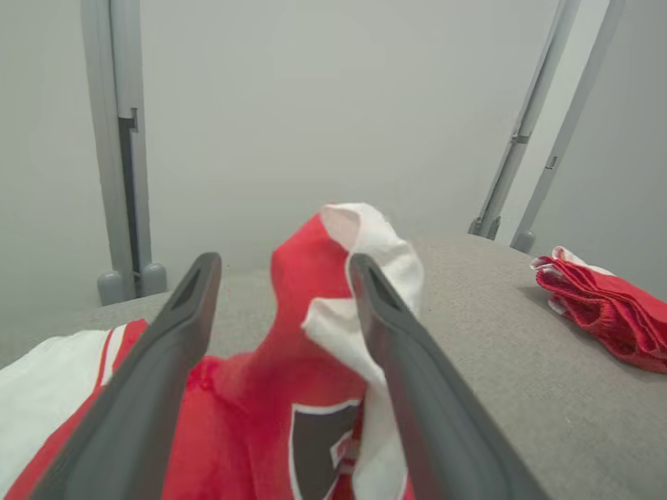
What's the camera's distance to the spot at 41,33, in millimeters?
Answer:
approximately 344mm
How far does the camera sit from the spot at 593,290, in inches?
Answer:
approximately 14.6in
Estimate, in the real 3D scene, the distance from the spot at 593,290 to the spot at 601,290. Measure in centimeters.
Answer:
approximately 0.7cm
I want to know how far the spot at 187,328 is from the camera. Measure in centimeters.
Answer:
approximately 7.4cm
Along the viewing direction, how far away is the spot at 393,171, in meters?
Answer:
approximately 0.809m
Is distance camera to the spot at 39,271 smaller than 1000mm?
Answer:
yes
